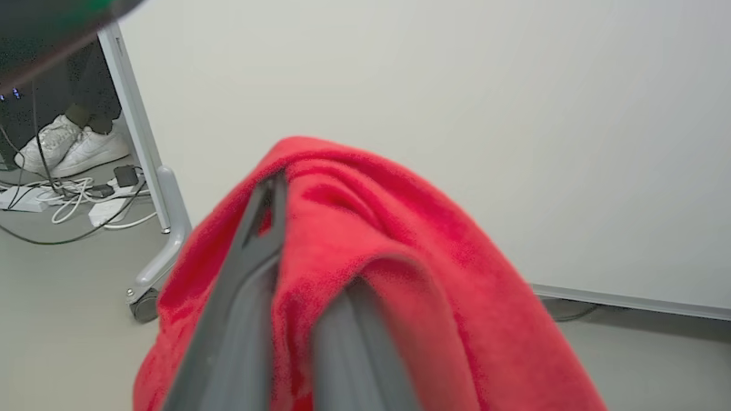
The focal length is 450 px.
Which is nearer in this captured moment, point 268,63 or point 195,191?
point 268,63

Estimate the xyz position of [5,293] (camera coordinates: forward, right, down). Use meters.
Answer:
(0.946, -0.842, 0.214)

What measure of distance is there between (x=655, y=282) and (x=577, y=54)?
0.35 metres

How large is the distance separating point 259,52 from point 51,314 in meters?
0.72

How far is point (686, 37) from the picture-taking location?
0.52m

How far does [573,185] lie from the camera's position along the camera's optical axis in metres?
0.65

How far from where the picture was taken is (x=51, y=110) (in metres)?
1.44

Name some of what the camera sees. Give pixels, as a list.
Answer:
- red clothing (445, 343)

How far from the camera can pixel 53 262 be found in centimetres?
103.4

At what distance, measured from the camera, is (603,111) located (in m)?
0.58

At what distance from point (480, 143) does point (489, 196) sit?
88 mm

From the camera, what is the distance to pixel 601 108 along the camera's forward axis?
0.58 metres

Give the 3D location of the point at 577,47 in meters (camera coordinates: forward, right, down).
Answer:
(0.552, 0.251, -0.188)

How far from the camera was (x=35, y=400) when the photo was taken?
705mm

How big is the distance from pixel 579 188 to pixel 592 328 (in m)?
0.26

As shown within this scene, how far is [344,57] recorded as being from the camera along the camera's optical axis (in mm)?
636

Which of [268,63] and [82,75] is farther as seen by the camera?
[82,75]

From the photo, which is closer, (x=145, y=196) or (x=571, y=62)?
(x=571, y=62)
